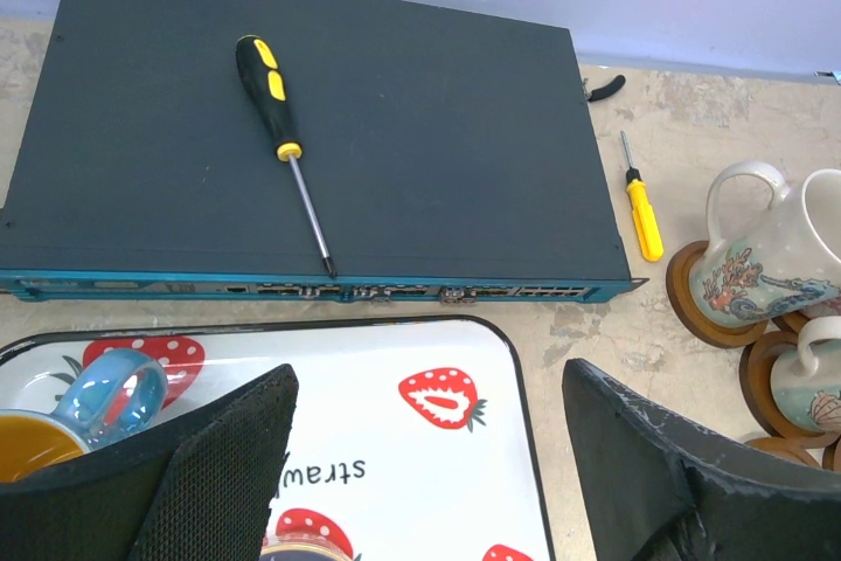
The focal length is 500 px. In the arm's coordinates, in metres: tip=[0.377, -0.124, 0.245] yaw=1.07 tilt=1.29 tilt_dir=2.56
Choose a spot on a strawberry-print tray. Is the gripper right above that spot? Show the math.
Strawberry-print tray: at (412, 484)
Where the gripper would land: (361, 460)
Gap right in the picture ≈ 0.036 m
Gap up in the picture ≈ -0.014 m
Picture right, in the arm's axes = (cos(yaw), sin(yaw)) = (cos(1.07), sin(1.07)) = (0.480, 0.877)
Picture up, in the arm's axes = (-sin(yaw), cos(yaw)) = (-0.877, 0.480)
Move = gap right × picture right + gap up × picture up = 0.036 × (0.480, 0.877) + (-0.014) × (-0.877, 0.480) = (0.030, 0.025) m
Target = tip + move = (0.377, -0.124) + (0.030, 0.025) = (0.407, -0.099) m
Distance to move = √(0.030² + 0.025²) = 0.039 m
Lined up (within 0.02 m)? 0.039 ≥ 0.02, so no
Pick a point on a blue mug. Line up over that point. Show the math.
Blue mug: at (16, 441)
Where the gripper would land: (361, 460)
Gap right in the picture ≈ -0.167 m
Gap up in the picture ≈ -0.006 m (measured in the arm's xy plane; from this camera angle, the point appears above the landing spot)
Picture right, in the arm's axes = (cos(yaw), sin(yaw)) = (cos(1.07), sin(1.07)) = (0.480, 0.877)
Picture up, in the arm's axes = (-sin(yaw), cos(yaw)) = (-0.877, 0.480)
Move = gap right × picture right + gap up × picture up = -0.167 × (0.480, 0.877) + (-0.006) × (-0.877, 0.480) = (-0.075, -0.149) m
Target = tip + move = (0.377, -0.124) + (-0.075, -0.149) = (0.302, -0.273) m
Distance to move = √((-0.075)² + (-0.149)²) = 0.167 m
Lined up to begin with (within 0.02 m)? 0.167 ≥ 0.02, so no
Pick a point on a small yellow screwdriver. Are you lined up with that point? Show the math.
Small yellow screwdriver: at (650, 239)
Where the gripper would land: (361, 460)
Gap right in the picture ≈ 0.253 m
Gap up in the picture ≈ 0.206 m
Picture right, in the arm's axes = (cos(yaw), sin(yaw)) = (cos(1.07), sin(1.07)) = (0.480, 0.877)
Picture up, in the arm's axes = (-sin(yaw), cos(yaw)) = (-0.877, 0.480)
Move = gap right × picture right + gap up × picture up = 0.253 × (0.480, 0.877) + 0.206 × (-0.877, 0.480) = (-0.059, 0.321) m
Target = tip + move = (0.377, -0.124) + (-0.059, 0.321) = (0.318, 0.197) m
Distance to move = √((-0.059)² + 0.321²) = 0.326 m
Lined up (within 0.02 m)? 0.326 ≥ 0.02, so no
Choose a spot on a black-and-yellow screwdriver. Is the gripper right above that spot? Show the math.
Black-and-yellow screwdriver: at (257, 64)
Where the gripper would land: (361, 460)
Gap right in the picture ≈ -0.106 m
Gap up in the picture ≈ 0.265 m
Picture right, in the arm's axes = (cos(yaw), sin(yaw)) = (cos(1.07), sin(1.07)) = (0.480, 0.877)
Picture up, in the arm's axes = (-sin(yaw), cos(yaw)) = (-0.877, 0.480)
Move = gap right × picture right + gap up × picture up = -0.106 × (0.480, 0.877) + 0.265 × (-0.877, 0.480) = (-0.283, 0.034) m
Target = tip + move = (0.377, -0.124) + (-0.283, 0.034) = (0.094, -0.090) m
Distance to move = √((-0.283)² + 0.034²) = 0.285 m
Lined up (within 0.02 m)? 0.285 ≥ 0.02, so no
